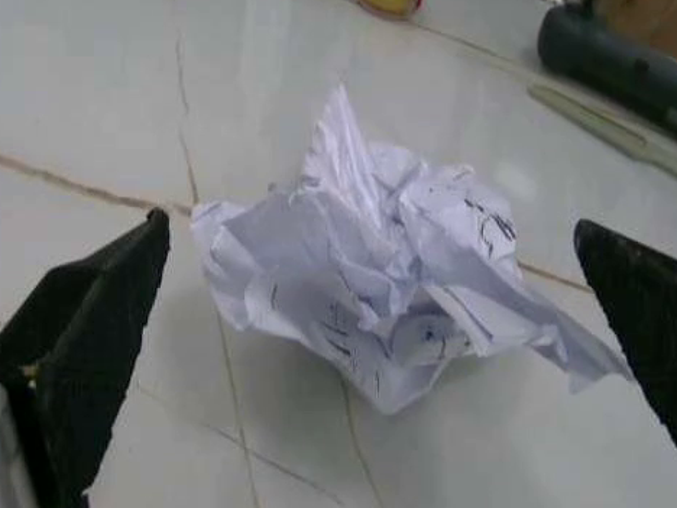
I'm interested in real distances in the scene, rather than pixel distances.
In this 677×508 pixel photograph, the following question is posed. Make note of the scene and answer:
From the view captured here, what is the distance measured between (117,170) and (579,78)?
0.38 m

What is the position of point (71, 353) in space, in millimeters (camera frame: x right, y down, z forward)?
(-44, 12, 75)

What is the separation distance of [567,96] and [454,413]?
286 millimetres

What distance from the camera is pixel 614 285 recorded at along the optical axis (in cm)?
10.9

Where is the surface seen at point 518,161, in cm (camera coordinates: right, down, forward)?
(11.7, -4.6, 30.6)

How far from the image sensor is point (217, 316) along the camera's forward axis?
17.9 centimetres

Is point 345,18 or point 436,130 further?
point 345,18

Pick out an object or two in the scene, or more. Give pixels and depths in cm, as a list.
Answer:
- crumpled white paper wad (384, 262): 13.5 cm

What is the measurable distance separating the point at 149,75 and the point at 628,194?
1.017ft

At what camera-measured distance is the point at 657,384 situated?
9.8 centimetres

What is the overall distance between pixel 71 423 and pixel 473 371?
0.505 feet

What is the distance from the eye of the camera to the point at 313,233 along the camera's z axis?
0.13 m

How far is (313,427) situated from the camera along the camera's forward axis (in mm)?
162

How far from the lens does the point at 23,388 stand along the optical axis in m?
0.07

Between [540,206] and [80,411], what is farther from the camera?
[540,206]

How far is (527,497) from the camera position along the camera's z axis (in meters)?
0.17

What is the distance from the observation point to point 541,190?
0.955ft

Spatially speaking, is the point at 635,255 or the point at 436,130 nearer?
the point at 635,255
